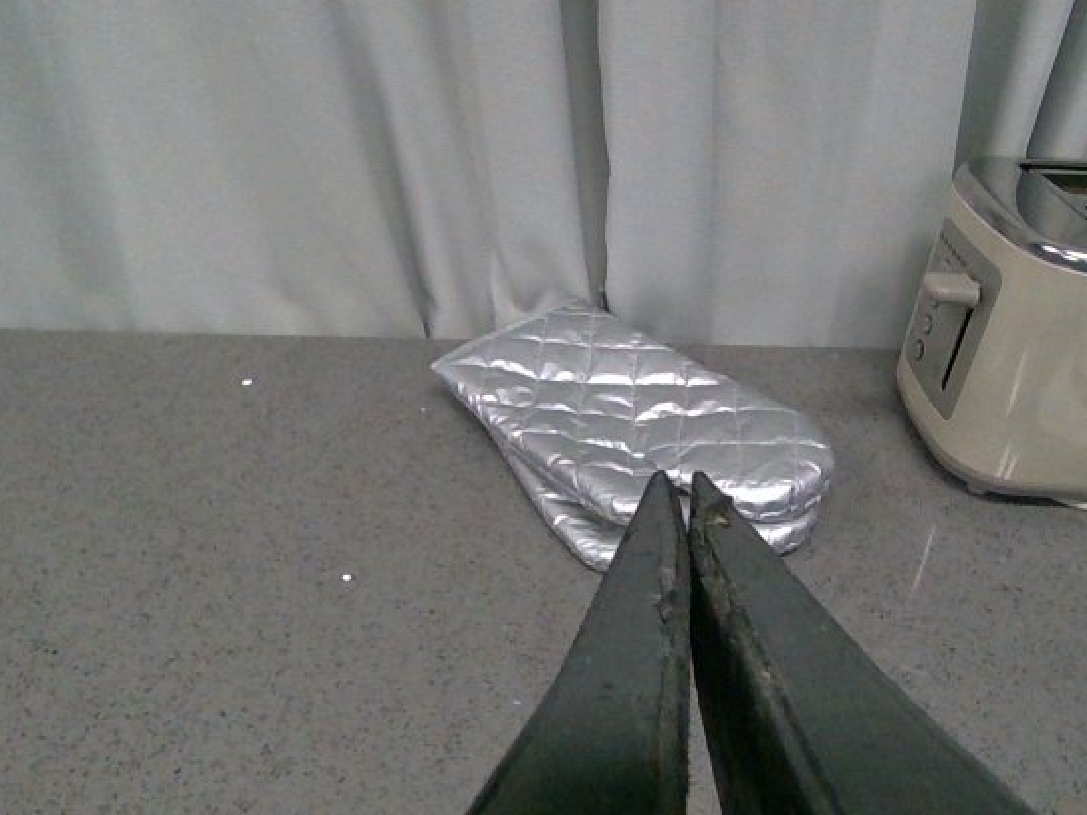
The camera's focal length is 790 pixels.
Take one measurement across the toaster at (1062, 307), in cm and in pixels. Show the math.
Physical span ≈ 22.8 cm
Opposite edges: (1062, 161), (1062, 500)
Span in pixels = 500 - 161 = 339 px
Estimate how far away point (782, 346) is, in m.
0.686
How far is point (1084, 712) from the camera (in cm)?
39.7
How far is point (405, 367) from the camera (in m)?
0.640
